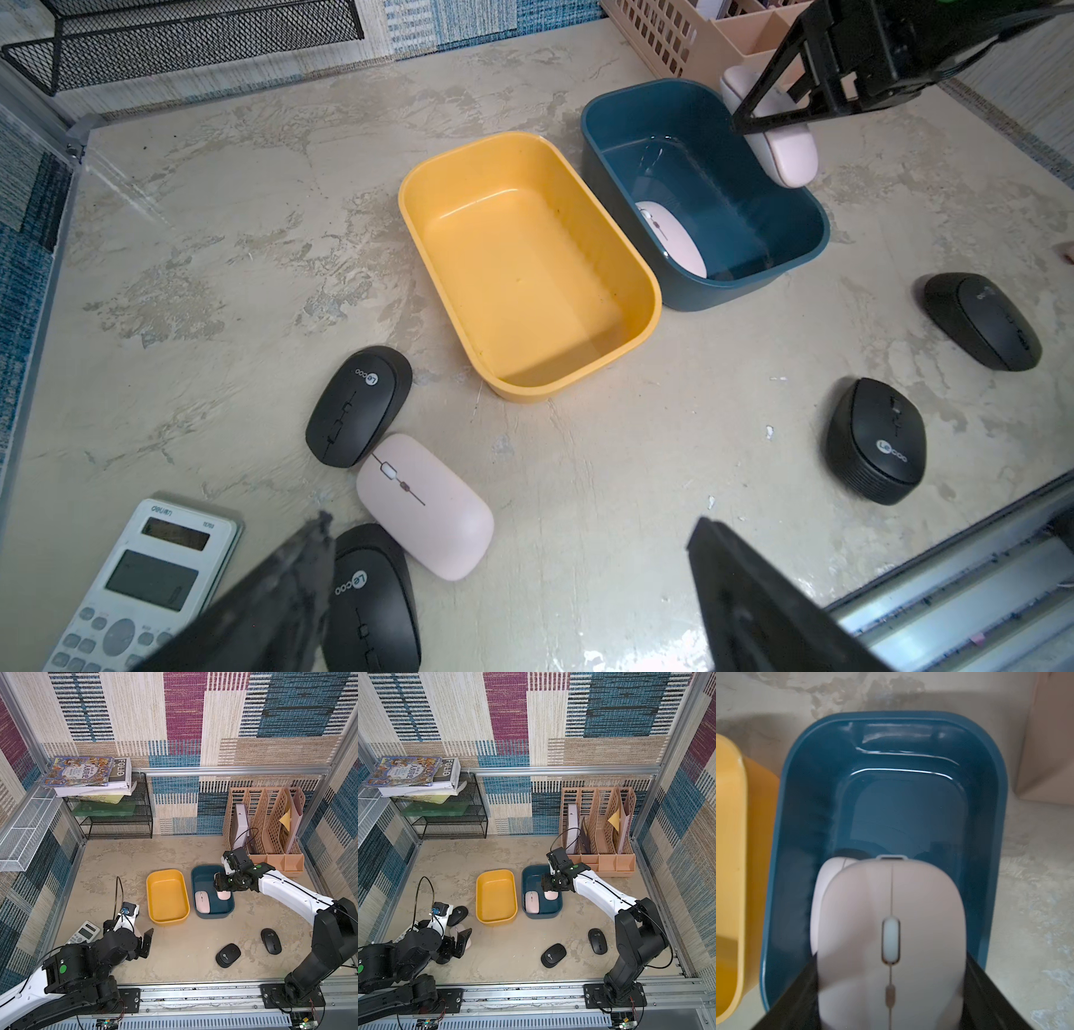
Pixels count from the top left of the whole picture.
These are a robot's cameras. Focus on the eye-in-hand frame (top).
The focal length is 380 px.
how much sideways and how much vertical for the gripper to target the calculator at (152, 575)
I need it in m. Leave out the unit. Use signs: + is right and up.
(-0.251, -0.169)
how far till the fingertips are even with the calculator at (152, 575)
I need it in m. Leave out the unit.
0.093
